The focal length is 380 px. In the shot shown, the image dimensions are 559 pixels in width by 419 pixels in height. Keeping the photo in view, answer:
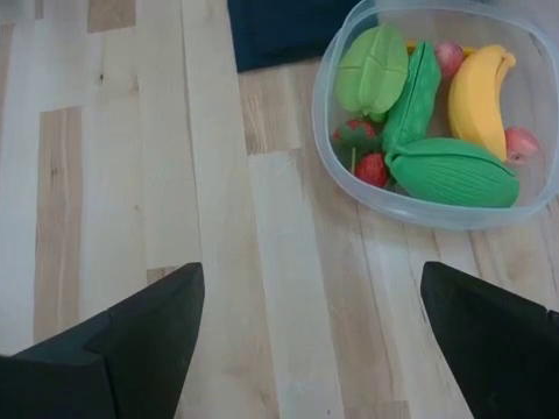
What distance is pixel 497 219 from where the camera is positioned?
241 millimetres

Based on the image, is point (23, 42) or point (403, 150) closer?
point (403, 150)

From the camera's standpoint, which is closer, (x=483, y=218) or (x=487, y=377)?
(x=487, y=377)

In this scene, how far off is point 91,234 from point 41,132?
4.24 inches

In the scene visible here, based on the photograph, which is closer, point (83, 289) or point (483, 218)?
point (483, 218)

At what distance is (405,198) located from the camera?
0.774 feet

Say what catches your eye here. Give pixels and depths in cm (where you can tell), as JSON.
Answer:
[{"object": "clear tupperware", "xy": [557, 128]}, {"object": "banana", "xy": [482, 90], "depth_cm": 27.1}]

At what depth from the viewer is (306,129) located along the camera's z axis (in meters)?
0.31

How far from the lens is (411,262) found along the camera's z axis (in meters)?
0.28

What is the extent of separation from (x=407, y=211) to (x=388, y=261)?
0.05 m

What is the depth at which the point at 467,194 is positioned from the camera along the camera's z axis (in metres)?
0.24

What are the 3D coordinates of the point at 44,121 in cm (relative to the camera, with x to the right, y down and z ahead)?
(-20.6, -7.7, 32.9)

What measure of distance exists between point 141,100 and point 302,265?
0.20m

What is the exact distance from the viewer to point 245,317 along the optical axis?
0.910 feet

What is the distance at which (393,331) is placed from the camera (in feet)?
0.88

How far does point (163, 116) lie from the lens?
0.32 m

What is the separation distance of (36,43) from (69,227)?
0.609ft

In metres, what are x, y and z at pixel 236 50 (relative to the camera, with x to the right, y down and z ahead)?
(-0.037, -0.140, 0.333)
